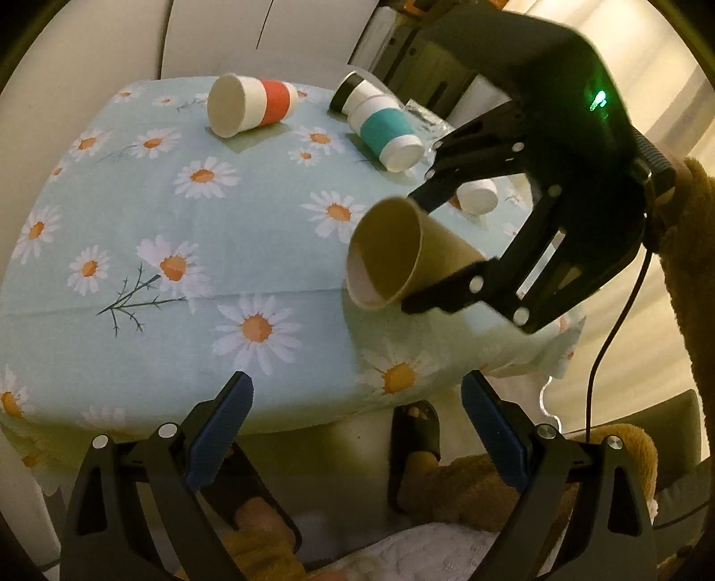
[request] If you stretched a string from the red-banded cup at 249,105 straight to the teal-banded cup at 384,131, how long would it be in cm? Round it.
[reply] 15 centimetres.
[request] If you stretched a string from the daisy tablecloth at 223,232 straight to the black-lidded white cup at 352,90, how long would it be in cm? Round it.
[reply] 28 centimetres.
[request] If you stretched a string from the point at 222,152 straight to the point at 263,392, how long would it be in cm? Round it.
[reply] 23 centimetres.
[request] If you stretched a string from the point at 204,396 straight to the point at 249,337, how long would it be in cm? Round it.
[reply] 5 centimetres.
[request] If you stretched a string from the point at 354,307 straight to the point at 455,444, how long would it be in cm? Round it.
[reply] 63 centimetres.
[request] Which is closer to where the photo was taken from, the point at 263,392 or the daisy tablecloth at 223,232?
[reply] The point at 263,392.
